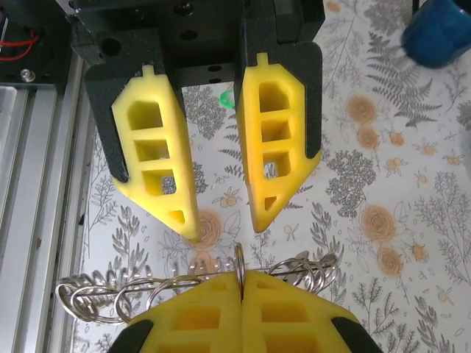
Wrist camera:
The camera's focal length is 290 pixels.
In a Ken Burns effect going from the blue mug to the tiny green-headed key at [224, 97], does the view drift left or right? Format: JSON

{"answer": "left"}

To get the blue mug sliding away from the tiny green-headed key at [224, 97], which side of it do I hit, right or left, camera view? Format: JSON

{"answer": "left"}

